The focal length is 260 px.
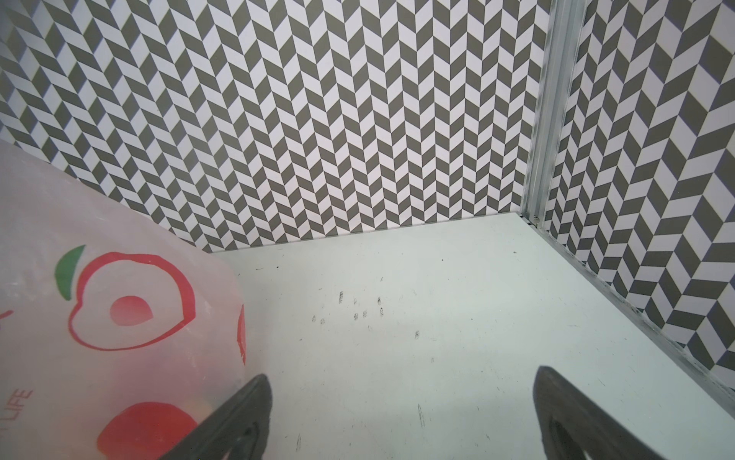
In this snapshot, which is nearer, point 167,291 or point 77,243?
point 77,243

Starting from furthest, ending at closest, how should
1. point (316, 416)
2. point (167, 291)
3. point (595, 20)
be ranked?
point (595, 20)
point (316, 416)
point (167, 291)

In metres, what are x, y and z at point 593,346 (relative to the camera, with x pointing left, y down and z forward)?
(-0.206, 0.102, 0.243)

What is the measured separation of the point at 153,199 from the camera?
0.44 m

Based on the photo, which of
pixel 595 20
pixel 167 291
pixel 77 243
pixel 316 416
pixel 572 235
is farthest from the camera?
pixel 572 235

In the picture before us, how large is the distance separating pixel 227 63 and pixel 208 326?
0.34 meters

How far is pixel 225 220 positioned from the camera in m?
0.46

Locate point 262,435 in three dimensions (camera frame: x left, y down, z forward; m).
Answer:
(0.040, 0.066, 0.089)

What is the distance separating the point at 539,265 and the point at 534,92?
0.25 m

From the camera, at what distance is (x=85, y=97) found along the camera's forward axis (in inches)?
14.40

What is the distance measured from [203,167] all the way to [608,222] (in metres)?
0.59

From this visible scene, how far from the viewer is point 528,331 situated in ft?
0.86

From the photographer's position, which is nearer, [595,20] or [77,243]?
[77,243]

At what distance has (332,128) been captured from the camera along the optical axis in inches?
15.84

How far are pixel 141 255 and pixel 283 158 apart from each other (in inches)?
11.07

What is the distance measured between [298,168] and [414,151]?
0.639ft

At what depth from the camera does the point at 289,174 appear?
1.415ft

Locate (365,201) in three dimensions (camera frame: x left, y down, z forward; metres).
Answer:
(0.018, -0.048, 0.459)

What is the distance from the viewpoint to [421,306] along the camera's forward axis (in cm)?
30.0

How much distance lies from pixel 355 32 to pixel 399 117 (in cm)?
11.9

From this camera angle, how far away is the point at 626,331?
251 mm

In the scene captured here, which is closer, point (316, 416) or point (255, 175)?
point (316, 416)

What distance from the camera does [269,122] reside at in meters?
0.39
